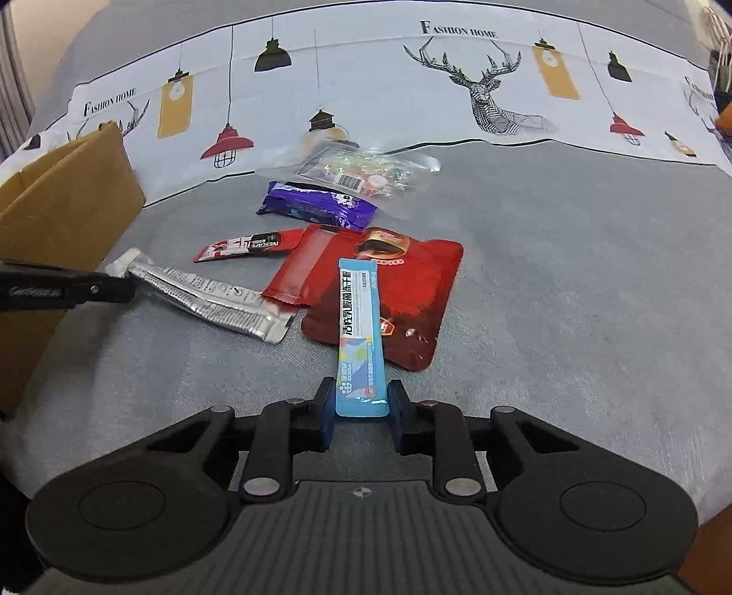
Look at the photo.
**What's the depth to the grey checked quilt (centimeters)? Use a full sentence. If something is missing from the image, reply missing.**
missing

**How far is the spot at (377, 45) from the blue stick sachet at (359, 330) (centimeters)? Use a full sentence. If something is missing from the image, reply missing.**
Between the spot at (377, 45) and the blue stick sachet at (359, 330), the distance is 47 cm.

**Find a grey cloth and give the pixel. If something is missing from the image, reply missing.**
(572, 298)

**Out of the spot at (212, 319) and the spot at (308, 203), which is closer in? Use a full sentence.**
In the depth comparison of the spot at (212, 319) and the spot at (308, 203), the closer one is the spot at (212, 319).

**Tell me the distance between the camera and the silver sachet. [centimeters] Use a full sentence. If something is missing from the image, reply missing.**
The z-distance from the camera to the silver sachet is 22 cm.

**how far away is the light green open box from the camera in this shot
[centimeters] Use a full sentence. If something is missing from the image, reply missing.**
missing

